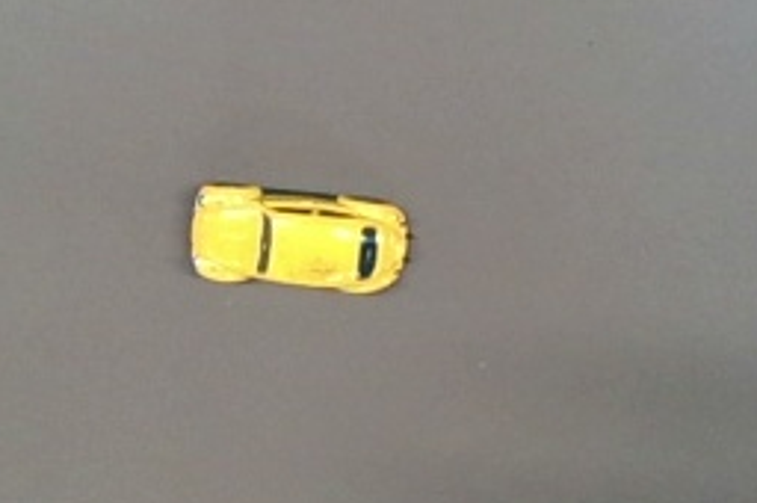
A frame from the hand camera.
What would you say the width of the yellow beetle car is? (Unit: centimetres) Roughly is fine. Leave out the unit.
Answer:
4
how big is the yellow beetle car lengthwise
(Unit: centimetres) Roughly is fine. Leave out the unit.
Answer:
11
